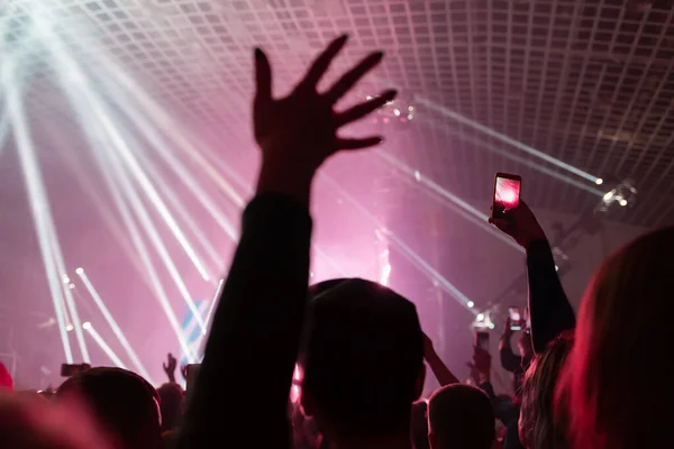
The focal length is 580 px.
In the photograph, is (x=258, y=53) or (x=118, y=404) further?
(x=118, y=404)

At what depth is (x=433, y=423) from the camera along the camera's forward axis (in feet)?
6.64

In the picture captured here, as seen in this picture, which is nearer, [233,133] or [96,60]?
[96,60]

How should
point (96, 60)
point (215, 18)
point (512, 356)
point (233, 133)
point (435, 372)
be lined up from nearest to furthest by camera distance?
1. point (435, 372)
2. point (512, 356)
3. point (215, 18)
4. point (96, 60)
5. point (233, 133)

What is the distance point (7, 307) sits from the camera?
11227mm

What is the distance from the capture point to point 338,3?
655 centimetres

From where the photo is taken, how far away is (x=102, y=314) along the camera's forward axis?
43.8 ft

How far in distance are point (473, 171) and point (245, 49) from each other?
5863mm

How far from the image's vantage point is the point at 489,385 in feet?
12.4

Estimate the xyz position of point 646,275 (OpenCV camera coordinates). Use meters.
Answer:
(0.40, 0.07, 0.75)

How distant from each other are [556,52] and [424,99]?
2.16 m

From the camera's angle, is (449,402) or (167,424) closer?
(449,402)

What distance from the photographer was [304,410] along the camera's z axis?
1.11 m

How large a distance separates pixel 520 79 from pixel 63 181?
9.61 meters

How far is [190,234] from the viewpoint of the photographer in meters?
14.1

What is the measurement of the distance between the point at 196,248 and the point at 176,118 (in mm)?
4764

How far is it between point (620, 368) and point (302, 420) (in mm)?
3041

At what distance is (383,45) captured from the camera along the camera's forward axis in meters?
7.31

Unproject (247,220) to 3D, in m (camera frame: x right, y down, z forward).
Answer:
(-0.11, 0.00, 0.69)

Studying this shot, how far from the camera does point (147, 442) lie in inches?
66.9

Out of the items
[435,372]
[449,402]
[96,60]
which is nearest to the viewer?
[449,402]

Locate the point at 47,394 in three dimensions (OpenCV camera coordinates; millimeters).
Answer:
(-1335, 785, 2684)

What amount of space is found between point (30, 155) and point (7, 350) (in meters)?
3.74
